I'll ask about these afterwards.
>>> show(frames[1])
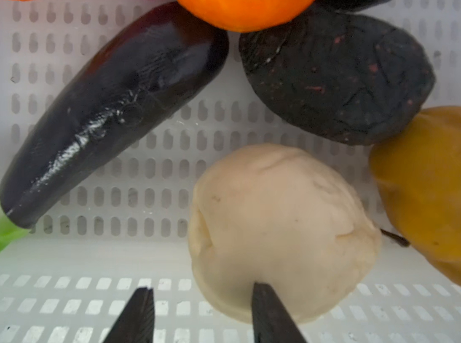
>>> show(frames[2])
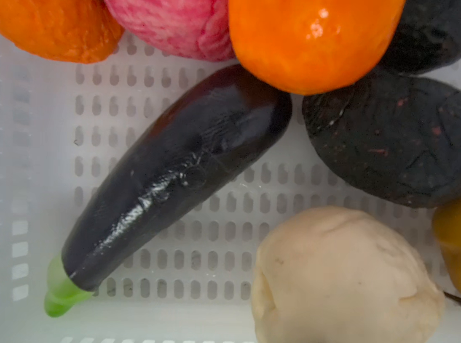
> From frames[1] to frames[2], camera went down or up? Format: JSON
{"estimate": "up"}
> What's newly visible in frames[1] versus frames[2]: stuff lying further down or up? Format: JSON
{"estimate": "down"}
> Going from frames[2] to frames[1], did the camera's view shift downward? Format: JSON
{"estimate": "yes"}
